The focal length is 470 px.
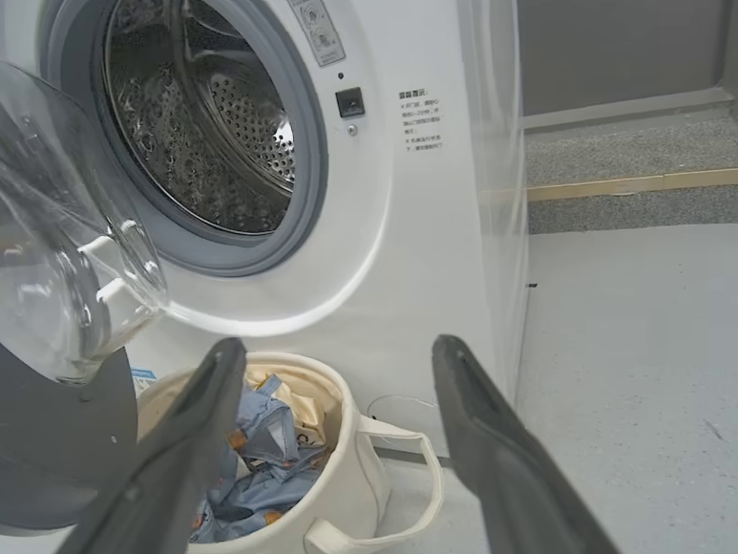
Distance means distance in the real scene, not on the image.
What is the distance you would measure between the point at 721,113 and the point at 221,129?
3.508 feet

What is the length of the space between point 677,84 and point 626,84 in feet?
0.36

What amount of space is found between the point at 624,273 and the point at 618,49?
58.3 cm

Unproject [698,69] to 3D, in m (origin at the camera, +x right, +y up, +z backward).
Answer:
(0.757, 0.479, -1.106)

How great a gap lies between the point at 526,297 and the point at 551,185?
12.16 inches

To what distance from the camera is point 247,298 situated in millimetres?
588

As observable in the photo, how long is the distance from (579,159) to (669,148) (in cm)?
17.5

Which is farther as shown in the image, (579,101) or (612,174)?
(579,101)

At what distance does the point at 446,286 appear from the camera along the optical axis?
0.46 metres

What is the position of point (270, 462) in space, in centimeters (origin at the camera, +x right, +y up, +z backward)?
(-10.5, -19.7, -49.1)

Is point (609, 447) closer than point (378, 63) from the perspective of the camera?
No

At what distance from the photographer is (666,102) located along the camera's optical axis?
113.2cm

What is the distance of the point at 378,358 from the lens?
541 millimetres

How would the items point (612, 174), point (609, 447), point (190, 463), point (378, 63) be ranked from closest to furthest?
1. point (190, 463)
2. point (378, 63)
3. point (609, 447)
4. point (612, 174)

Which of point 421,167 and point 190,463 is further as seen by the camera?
point 421,167

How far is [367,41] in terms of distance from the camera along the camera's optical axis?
0.35 metres

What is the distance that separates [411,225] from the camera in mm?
429

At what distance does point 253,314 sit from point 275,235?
0.14 metres

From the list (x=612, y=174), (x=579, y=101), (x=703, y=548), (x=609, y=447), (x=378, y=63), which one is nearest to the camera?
(x=378, y=63)

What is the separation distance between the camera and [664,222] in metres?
0.98

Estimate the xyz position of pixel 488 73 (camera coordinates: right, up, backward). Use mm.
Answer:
(109, 187, -438)

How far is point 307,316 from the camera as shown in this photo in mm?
555

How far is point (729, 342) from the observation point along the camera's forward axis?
28.04 inches
